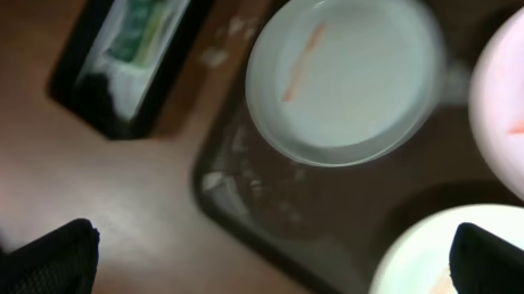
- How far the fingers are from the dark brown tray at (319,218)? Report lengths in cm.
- ~26.3 cm
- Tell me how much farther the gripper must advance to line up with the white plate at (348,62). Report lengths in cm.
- ~27.6 cm
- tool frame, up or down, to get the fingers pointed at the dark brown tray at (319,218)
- down
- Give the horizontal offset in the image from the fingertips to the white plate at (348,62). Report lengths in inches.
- 2.8 in to the right
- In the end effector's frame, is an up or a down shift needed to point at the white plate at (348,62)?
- down
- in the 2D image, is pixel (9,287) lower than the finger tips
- yes
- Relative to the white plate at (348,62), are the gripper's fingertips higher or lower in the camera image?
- lower
